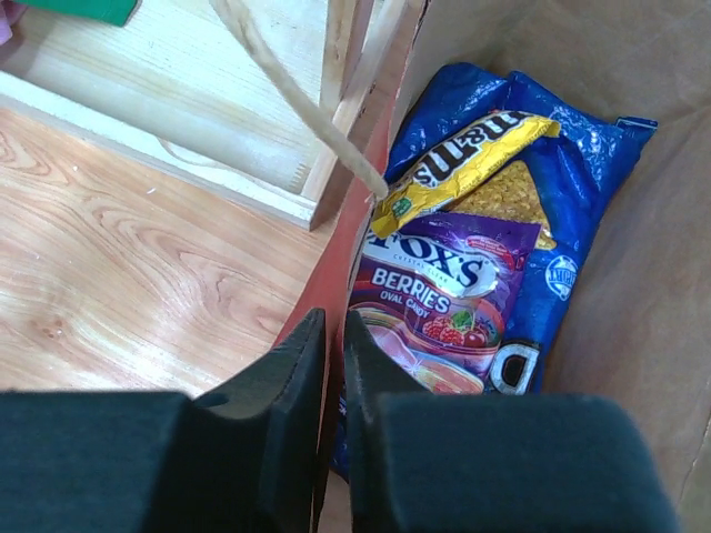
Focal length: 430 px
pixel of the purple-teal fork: Not in this picture
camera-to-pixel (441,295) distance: 26 cm
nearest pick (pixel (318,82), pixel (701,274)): Pixel (701,274)
